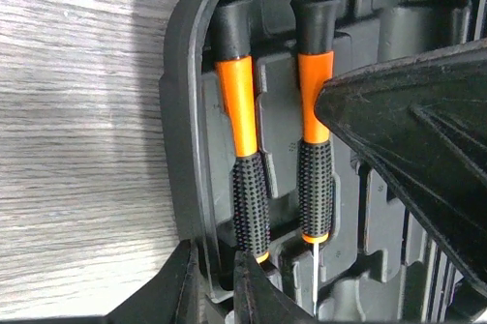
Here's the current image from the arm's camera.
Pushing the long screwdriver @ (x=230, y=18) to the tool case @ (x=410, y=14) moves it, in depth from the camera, farther
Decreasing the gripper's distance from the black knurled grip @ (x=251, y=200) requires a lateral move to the right.
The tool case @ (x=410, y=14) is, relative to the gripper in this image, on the right.
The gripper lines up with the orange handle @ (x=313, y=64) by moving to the right.
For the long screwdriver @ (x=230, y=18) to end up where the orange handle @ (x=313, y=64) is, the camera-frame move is 0.027 m to the right, 0.007 m down and 0.018 m forward.
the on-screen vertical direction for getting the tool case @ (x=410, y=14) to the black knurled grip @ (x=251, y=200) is down
